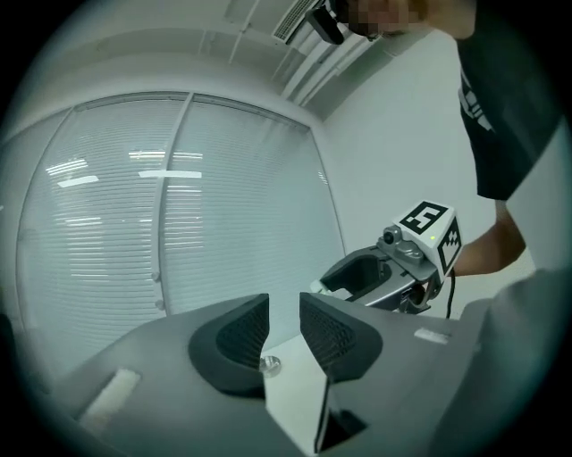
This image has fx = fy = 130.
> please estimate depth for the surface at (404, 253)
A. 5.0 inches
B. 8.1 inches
A
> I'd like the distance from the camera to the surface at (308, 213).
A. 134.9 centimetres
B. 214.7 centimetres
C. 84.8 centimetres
C
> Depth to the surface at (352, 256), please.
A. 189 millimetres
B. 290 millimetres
A
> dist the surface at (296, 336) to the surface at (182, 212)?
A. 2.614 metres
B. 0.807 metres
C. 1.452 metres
B
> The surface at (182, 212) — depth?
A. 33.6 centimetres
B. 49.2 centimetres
B
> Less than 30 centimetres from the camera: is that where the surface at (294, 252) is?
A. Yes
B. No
B
